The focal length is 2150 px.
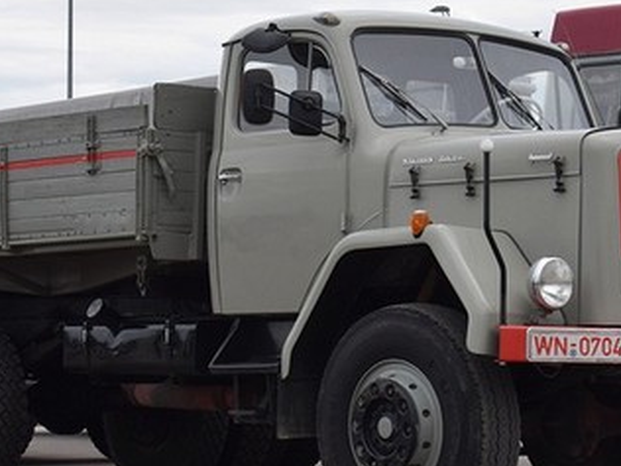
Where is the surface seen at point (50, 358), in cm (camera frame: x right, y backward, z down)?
(-158, -1308, 76)

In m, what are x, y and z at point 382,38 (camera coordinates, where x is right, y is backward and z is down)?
(0.37, -11.21, -1.01)

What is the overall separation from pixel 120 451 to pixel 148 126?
134 inches

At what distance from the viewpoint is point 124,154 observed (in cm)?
1168

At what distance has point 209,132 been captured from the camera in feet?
38.6

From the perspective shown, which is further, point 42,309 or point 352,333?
point 42,309

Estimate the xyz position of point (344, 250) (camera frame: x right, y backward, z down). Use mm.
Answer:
(165, -10336, 85)

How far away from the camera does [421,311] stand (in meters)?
9.94

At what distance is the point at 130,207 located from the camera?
38.1 ft

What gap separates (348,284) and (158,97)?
1.69 metres

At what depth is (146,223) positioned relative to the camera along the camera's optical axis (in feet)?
37.9

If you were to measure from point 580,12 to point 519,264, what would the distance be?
4322 millimetres

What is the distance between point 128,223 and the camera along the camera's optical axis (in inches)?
457

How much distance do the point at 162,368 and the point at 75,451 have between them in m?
8.10

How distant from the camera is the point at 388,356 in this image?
998 cm

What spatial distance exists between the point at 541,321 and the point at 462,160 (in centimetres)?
99

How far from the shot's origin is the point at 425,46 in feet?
37.2

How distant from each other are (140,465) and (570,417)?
434cm

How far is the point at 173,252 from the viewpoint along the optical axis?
38.2 ft

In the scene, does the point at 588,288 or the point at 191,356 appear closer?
the point at 588,288

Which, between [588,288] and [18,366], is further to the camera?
[18,366]
